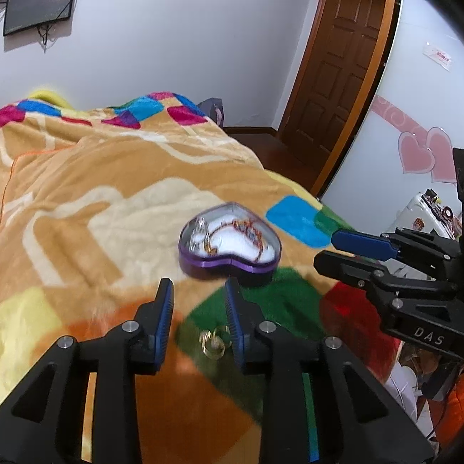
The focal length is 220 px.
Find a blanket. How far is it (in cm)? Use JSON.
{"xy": [77, 205], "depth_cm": 24.9}
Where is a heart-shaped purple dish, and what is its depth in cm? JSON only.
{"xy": [226, 236], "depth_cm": 23.6}
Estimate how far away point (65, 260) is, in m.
0.195
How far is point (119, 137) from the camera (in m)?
0.335
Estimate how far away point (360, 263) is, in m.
0.109
